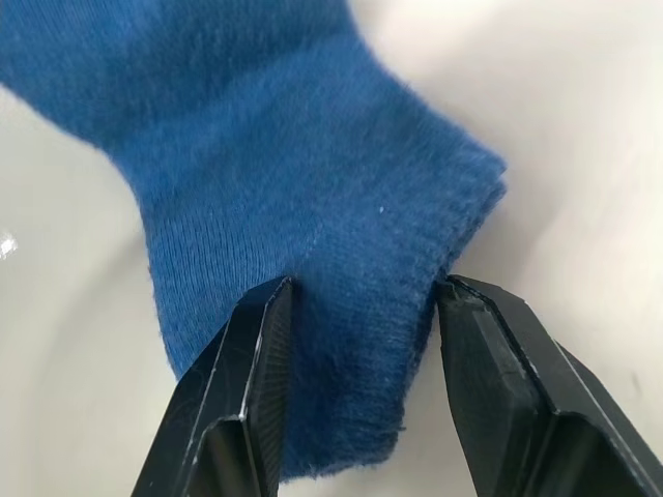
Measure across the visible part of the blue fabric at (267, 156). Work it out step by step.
Actual size ≈ 7.9 cm
Edges: (151, 273), (370, 55)
Apparent size = √((370 − 151)² + (273 − 55)²) = 309 px
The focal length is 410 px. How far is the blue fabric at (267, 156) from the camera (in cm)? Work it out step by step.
Distance = focal length × actual size / apparent size = 410 × 7.9 / 309 = 10.5 cm
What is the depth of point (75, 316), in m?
0.118
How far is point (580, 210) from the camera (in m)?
0.104
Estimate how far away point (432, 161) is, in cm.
9.4
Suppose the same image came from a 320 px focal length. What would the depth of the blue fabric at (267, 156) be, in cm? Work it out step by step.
Distance = focal length × actual size / apparent size = 320 × 7.9 / 309 = 8.2 cm
